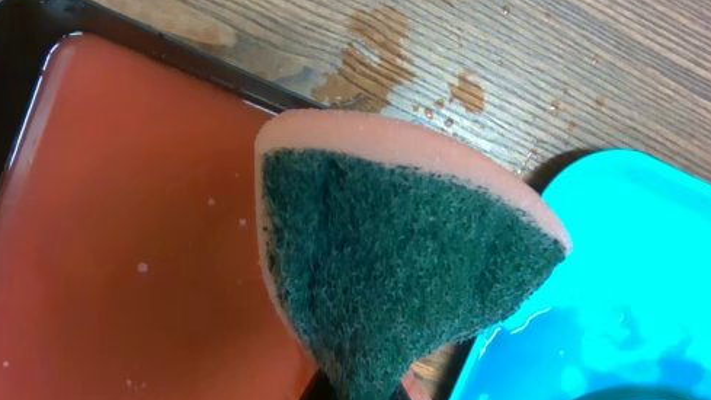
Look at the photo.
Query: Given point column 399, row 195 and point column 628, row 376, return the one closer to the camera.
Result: point column 399, row 195
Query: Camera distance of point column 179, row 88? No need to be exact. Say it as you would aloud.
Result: twenty-three centimetres
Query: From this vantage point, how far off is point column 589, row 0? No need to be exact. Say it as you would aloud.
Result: twenty-six centimetres
